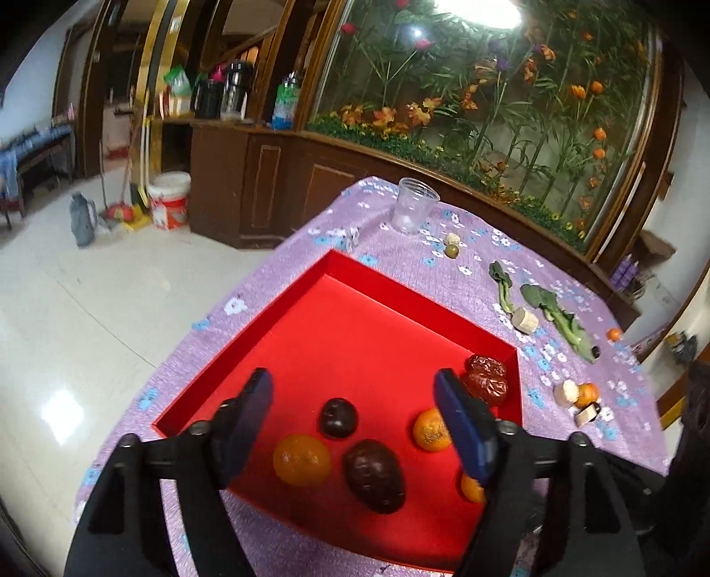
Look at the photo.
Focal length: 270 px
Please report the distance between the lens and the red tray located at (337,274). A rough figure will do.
29 cm
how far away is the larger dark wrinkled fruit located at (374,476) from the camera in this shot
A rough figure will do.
14 cm
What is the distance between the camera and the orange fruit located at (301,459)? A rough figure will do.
13 cm
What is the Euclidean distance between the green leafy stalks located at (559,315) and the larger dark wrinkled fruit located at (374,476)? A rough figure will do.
47 cm
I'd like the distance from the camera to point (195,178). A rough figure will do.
129 cm
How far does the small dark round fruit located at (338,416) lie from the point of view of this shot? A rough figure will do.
16 cm
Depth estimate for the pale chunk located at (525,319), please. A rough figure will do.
33 cm
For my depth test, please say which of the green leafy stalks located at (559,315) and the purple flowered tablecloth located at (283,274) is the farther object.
the green leafy stalks
